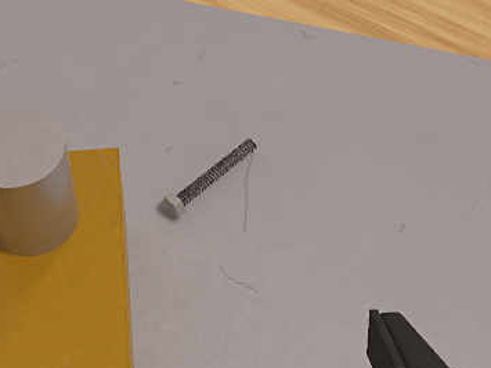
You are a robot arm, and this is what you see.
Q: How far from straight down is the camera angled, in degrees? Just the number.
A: 35
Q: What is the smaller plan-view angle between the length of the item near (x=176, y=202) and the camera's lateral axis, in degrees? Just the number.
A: 46
